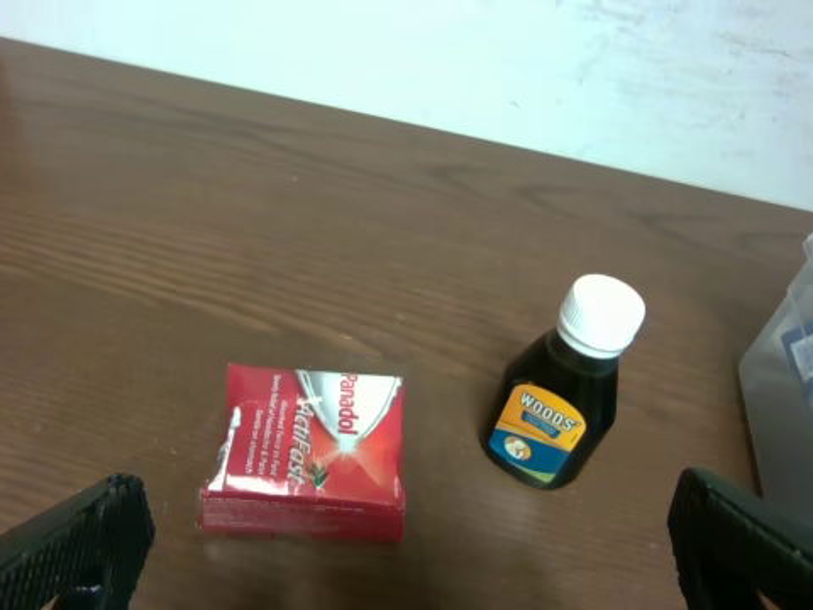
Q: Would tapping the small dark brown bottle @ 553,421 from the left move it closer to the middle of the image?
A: no
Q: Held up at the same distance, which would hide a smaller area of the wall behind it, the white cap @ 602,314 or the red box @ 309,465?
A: the white cap
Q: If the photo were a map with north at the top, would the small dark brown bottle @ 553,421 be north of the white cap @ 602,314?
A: no
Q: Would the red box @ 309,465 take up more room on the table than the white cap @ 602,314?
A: yes
